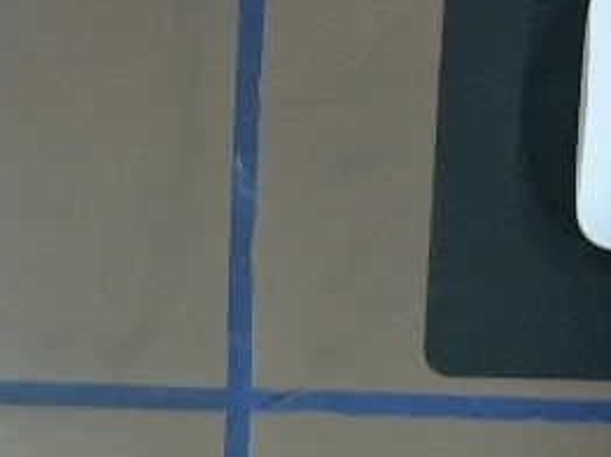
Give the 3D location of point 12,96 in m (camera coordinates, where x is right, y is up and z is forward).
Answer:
(-0.113, 0.051, 0.419)

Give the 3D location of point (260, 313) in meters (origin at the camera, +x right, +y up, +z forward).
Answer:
(-0.018, -0.034, 0.433)

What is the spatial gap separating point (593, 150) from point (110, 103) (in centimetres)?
18.3

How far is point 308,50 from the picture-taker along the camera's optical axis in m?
0.43

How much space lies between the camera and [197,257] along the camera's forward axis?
0.43m

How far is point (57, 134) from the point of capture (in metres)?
0.42

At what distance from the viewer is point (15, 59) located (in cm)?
41.9

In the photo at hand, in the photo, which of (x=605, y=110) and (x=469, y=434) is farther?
(x=469, y=434)

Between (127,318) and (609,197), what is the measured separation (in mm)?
190

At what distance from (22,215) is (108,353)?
0.06 m

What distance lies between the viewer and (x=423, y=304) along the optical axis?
0.44 meters

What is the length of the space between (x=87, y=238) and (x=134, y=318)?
0.119 feet

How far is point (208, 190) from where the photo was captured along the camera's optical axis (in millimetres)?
428

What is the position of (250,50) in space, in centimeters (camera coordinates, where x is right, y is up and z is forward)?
(-2.1, 6.8, 42.7)

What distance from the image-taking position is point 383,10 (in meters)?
0.43

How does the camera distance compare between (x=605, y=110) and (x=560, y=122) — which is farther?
(x=560, y=122)

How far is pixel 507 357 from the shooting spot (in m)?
0.44

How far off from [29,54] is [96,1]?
0.03 meters

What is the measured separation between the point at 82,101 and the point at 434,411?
187 mm

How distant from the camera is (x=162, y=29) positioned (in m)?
0.42

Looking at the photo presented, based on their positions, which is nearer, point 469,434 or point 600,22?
point 600,22
